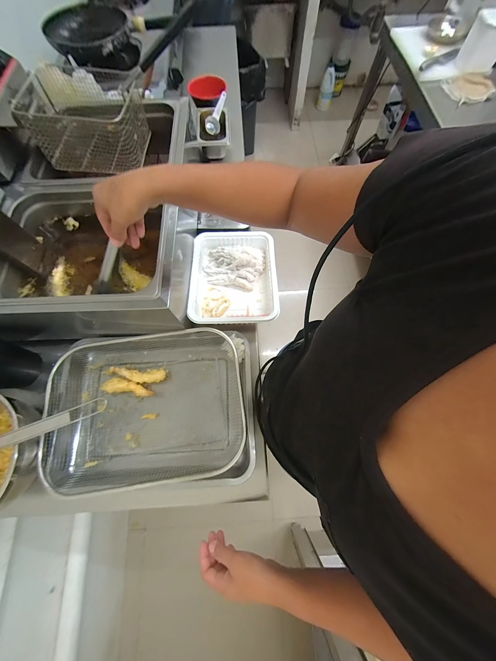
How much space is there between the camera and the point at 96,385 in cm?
50.0

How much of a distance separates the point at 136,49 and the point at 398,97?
1.281m

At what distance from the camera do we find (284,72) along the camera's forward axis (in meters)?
1.980

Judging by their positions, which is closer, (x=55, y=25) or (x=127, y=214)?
(x=127, y=214)

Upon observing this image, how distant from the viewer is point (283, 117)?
189.4 cm

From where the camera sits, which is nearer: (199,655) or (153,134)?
(153,134)

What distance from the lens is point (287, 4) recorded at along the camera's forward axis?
1653 millimetres

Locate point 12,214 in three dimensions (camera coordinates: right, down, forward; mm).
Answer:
(-480, -237, 469)

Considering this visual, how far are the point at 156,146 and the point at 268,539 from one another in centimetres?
195.4

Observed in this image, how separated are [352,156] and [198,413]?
1.885 meters

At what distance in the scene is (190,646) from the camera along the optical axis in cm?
99.1

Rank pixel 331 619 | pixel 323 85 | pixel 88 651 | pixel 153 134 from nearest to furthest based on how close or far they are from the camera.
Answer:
pixel 331 619, pixel 153 134, pixel 88 651, pixel 323 85

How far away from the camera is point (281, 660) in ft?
3.406

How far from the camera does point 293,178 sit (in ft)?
0.959

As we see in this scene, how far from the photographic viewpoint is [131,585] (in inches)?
40.12

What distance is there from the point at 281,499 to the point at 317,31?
3.186m

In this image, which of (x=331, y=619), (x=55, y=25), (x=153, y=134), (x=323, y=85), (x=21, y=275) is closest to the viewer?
(x=331, y=619)

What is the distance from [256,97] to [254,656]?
9.945ft

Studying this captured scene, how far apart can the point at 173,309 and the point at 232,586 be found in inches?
19.30

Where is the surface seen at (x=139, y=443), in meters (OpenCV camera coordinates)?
(-0.220, 0.230, 0.466)

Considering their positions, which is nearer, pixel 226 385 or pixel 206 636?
pixel 226 385

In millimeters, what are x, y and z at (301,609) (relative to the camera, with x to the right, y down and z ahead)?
(70, 361, 297)

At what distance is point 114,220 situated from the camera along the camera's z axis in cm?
31.1
